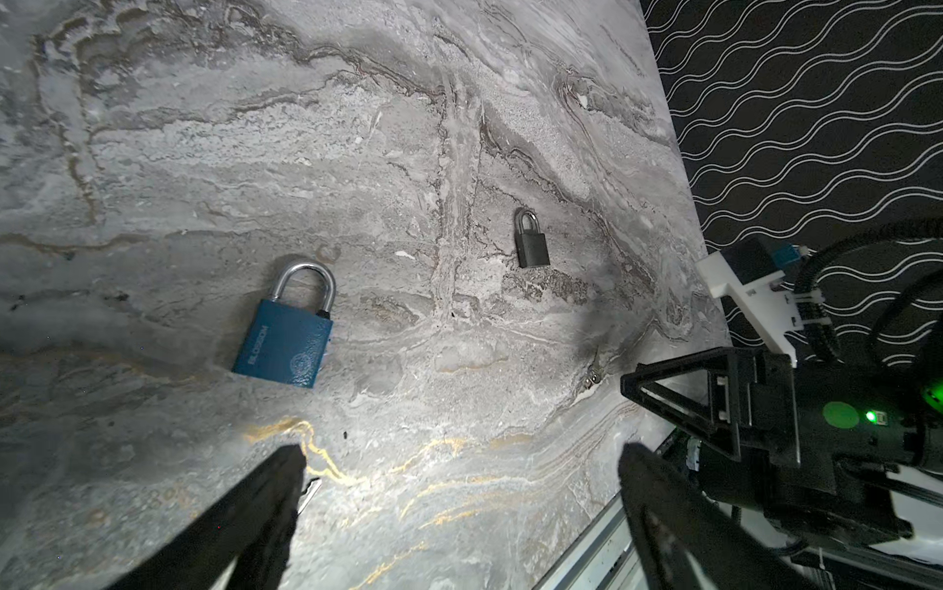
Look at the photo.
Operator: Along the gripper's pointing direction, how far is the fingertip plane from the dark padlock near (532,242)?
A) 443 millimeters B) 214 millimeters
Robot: B) 214 millimeters
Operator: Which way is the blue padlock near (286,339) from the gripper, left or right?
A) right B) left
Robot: B) left
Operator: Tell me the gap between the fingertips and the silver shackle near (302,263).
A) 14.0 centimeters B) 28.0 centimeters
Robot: A) 14.0 centimeters
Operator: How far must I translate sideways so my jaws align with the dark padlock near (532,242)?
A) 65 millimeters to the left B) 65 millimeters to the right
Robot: B) 65 millimeters to the right
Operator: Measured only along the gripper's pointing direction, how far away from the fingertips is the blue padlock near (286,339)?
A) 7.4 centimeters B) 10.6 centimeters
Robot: A) 7.4 centimeters
